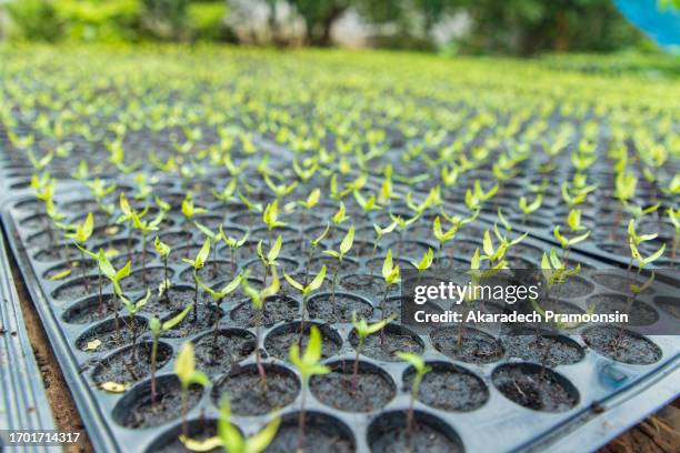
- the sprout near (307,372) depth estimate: 0.256 meters
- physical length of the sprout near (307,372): 0.045 meters
